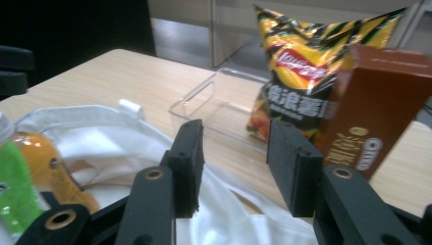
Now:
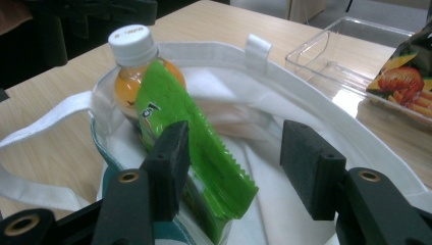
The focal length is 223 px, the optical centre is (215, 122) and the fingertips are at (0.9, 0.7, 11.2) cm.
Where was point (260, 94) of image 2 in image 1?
[146, 145]
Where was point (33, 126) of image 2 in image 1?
out of view
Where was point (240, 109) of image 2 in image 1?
[133, 160]
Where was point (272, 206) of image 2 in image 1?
out of view
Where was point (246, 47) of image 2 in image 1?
[121, 110]
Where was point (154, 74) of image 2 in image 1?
[6, 156]
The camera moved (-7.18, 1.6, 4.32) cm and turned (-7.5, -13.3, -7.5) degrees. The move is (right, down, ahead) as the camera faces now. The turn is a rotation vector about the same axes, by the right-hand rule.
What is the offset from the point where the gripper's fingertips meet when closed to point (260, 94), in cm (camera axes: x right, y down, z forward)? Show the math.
Match in image 1: (146, 145)
Lens distortion: small
With the camera's turn undone = (146, 145) rotated by (7.5, 13.3, 7.5) degrees = (199, 110)
Shift in x = 199 − 260 = -61 px
Pixels from centre = 199 − 215 = -16 px
Depth = (focal length × move right − pixels from centre × move ahead) / shift = (223 × (-7.18) − (-16) × 4.32) / (-61) = (-1601.14 − (-69.12)) / (-61) = -1532.02 / (-61) = 25.1 cm
Right of the camera = (x − centre x) × depth / focal length = (260 − 215) × 25.1 / 223 = 5.1 cm
Down from the camera = (y − centre y) × depth / focal length = (94 − 122) × 25.1 / 223 = -3.2 cm
Offset = (right, down, depth) − fingertips = (5.1, -3.2, 25.1) − (0.9, 0.7, 11.2) = (4.2, -3.9, 13.9) cm
Would closing now pinch that exact spot? no
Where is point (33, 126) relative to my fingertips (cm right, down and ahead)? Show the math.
Match in image 1: out of view, so can't triangulate
Depth ≈ 18.4 cm
Right of the camera ≈ -15.3 cm
Down from the camera ≈ 0.3 cm
Offset = (right, down, depth) − fingertips = (-15.3, 0.3, 18.4) − (0.9, 0.7, 11.2) = (-16.2, -0.4, 7.2) cm
Would closing now pinch that exact spot? no
